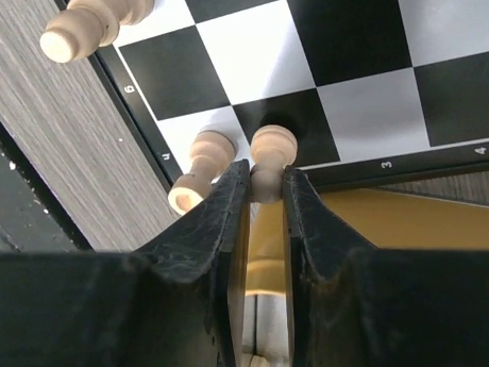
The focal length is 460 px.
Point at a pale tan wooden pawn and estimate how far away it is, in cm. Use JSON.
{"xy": [211, 152], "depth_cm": 16.7}
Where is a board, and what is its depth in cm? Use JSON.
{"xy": [458, 17], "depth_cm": 13.2}
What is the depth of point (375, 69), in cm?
14.6
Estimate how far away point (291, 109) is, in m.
0.161
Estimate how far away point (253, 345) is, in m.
0.266
